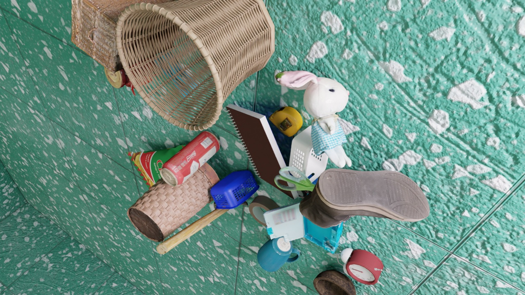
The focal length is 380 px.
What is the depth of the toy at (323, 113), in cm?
66.4
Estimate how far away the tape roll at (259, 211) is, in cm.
105.0
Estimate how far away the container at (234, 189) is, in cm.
99.1
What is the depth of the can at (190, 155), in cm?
95.8
